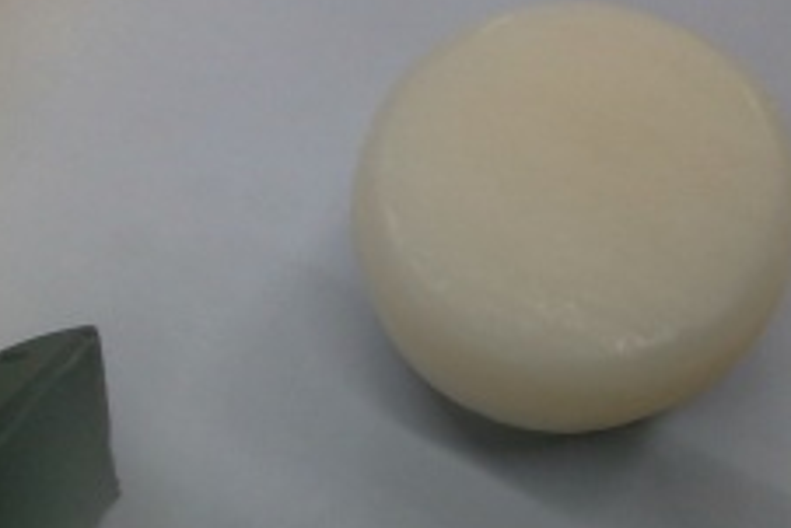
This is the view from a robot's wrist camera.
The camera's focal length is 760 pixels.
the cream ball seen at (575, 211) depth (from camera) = 10.4 centimeters
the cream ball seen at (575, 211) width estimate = 6.2 centimeters
